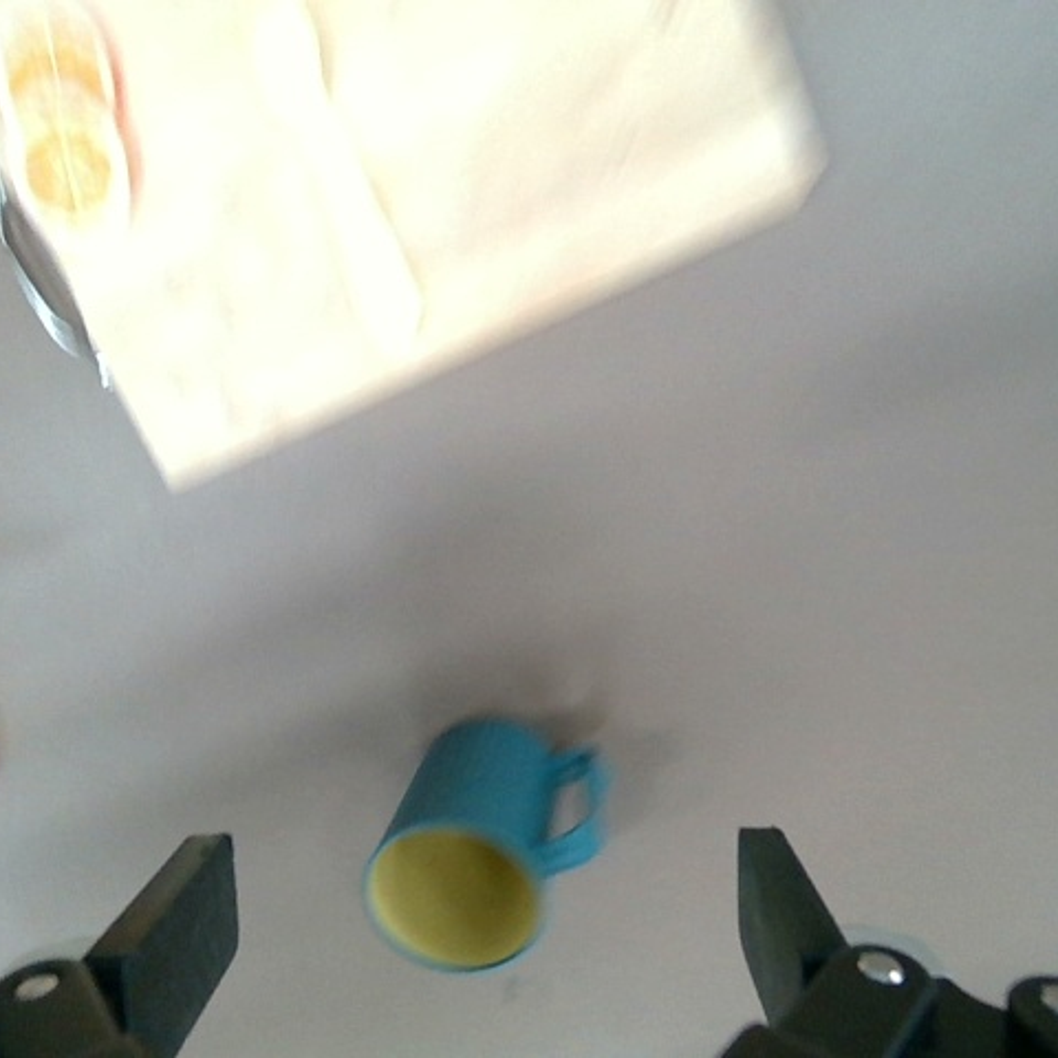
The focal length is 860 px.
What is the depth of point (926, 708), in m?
0.42
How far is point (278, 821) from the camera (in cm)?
48.6
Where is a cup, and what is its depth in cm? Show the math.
Position in the image: (466, 858)
Edge pixels: (426, 963), (544, 742)
Size in the image = √((544 − 426)² + (963 − 742)²) = 251 px
Real size ≈ 11.5 cm
Depth = focal length × real size ÷ size in the image = 860 × 11.5 ÷ 251 = 39.4 cm
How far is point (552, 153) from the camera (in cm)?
35.4
